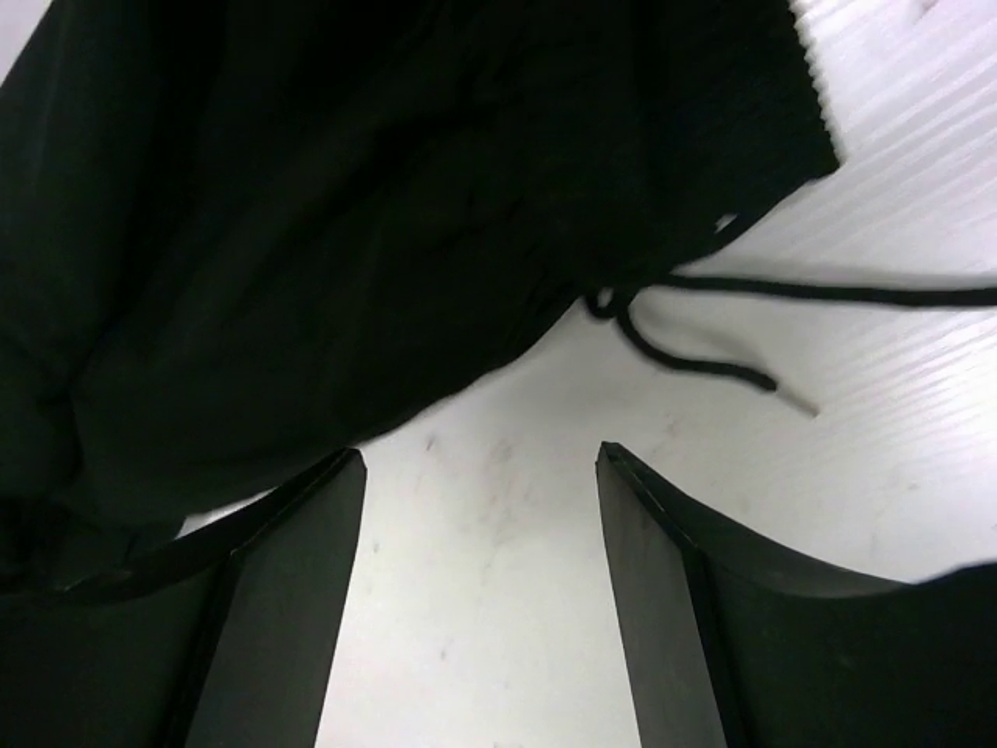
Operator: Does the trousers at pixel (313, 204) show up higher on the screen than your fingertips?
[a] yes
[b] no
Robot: [a]
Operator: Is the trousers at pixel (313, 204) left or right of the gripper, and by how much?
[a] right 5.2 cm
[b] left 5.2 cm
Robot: [b]
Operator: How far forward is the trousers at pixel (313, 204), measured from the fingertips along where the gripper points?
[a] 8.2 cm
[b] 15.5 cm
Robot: [a]
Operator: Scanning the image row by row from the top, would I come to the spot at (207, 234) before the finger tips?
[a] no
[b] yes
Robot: [b]
